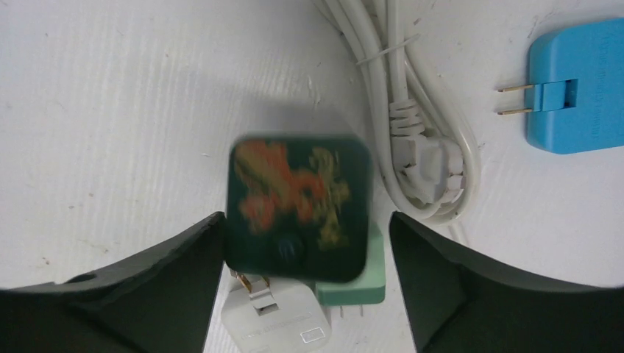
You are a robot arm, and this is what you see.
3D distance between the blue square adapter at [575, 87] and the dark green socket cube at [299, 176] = 15.0 centimetres.
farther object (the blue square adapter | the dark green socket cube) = The blue square adapter.
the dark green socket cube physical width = 5.5 centimetres.
